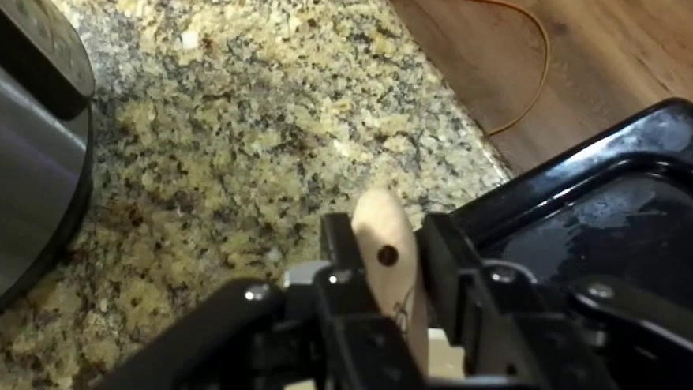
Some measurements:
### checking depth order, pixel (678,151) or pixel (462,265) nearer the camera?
Pixel (462,265) is the nearer one.

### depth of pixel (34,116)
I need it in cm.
27.7 cm from the camera.

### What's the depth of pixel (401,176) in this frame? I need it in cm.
35.0 cm or so.

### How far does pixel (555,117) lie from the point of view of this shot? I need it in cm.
I'd estimate 131.5 cm.

